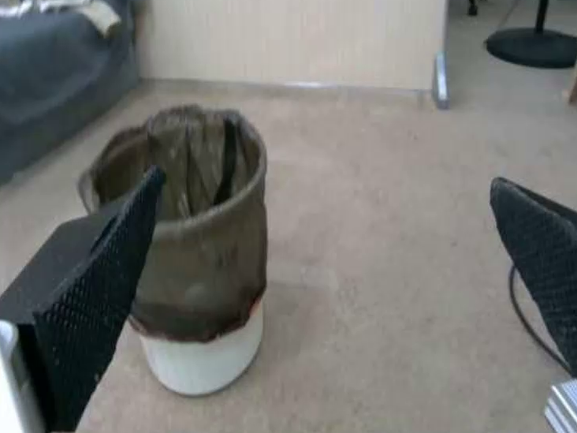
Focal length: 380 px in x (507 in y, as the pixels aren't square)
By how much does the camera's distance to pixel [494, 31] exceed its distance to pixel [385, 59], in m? 0.4 m
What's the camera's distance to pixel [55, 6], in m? 1.2 m
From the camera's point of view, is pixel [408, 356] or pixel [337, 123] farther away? pixel [337, 123]
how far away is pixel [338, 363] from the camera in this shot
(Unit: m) 0.6 m
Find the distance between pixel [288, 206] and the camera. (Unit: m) 0.9 m
